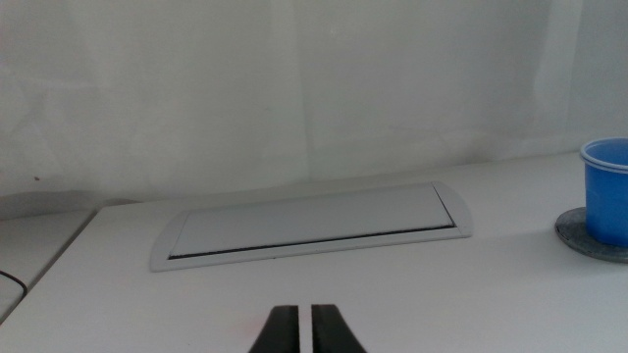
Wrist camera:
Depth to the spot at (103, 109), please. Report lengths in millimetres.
547 mm

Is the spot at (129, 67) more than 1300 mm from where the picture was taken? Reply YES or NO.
NO

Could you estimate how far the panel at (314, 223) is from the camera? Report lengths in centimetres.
48.4 cm

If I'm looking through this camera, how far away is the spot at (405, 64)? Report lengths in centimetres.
53.0 cm

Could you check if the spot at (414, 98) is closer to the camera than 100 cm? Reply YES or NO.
YES

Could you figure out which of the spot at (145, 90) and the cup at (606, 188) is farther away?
the spot at (145, 90)

